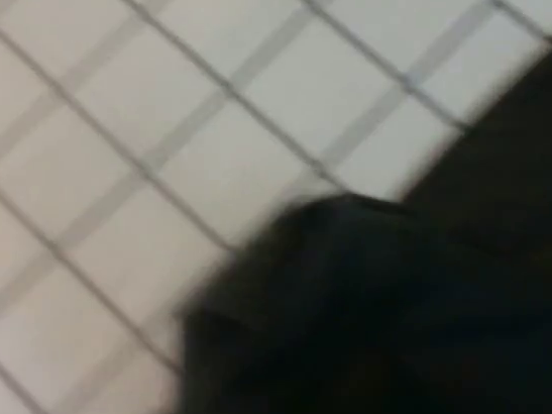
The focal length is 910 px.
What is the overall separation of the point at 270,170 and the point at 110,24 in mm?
92

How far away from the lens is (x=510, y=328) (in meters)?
0.254

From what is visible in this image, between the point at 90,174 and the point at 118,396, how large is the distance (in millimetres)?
83

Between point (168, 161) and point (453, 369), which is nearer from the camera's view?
point (453, 369)

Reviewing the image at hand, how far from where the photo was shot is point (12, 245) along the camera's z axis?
1.133 ft

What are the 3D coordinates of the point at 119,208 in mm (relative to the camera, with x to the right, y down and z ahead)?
(-55, 1, 335)

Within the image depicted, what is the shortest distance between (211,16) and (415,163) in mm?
99

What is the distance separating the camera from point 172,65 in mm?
347

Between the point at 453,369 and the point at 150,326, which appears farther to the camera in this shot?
the point at 150,326

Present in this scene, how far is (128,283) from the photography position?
12.78 inches

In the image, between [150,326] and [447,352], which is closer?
[447,352]

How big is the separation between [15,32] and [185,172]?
99 mm

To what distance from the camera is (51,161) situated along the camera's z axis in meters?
0.352

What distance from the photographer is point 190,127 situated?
336mm

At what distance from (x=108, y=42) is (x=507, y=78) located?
0.498 ft

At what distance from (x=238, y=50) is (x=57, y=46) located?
7.5 centimetres

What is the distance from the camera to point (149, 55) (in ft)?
1.153

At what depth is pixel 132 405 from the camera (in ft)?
1.017

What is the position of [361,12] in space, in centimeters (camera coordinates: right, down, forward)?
(3.0, -6.8, 32.5)

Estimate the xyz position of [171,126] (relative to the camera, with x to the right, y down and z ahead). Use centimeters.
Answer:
(-3.7, -2.8, 33.9)

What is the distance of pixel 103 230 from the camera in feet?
1.097
